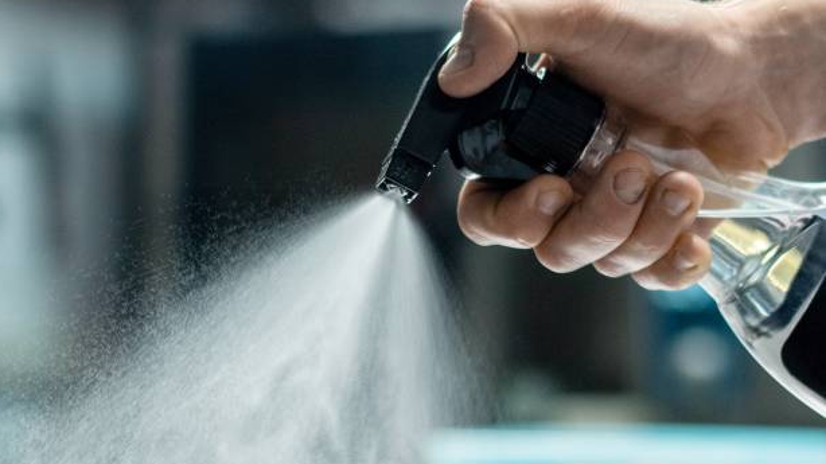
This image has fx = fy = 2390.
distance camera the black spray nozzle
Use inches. About 29.9 in
